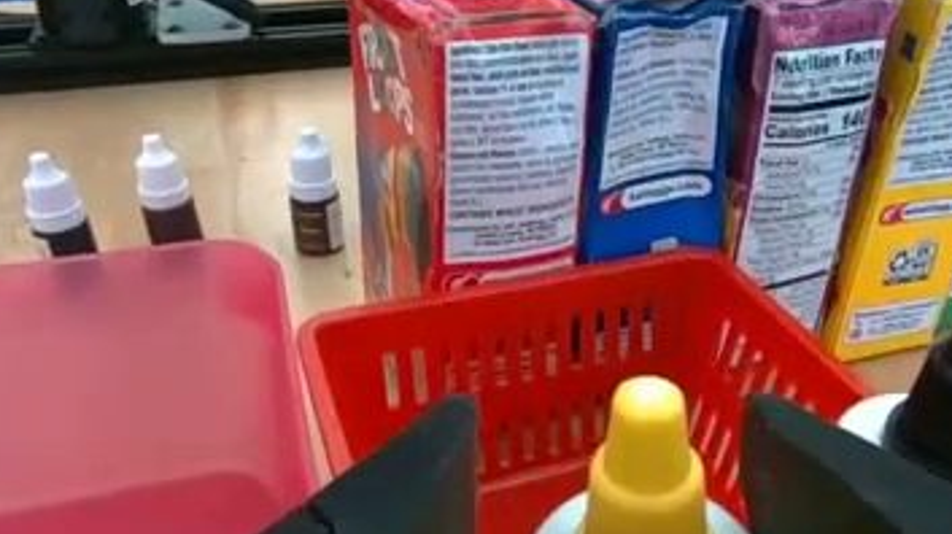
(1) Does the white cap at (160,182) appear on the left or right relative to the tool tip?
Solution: Left.
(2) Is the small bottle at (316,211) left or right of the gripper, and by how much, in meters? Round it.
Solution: Left: 0.09 m.
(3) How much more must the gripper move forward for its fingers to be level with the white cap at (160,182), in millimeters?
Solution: 206 mm.
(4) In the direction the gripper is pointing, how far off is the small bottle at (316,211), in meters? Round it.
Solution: 0.22 m.
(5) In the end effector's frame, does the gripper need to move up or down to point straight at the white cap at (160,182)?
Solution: Down.
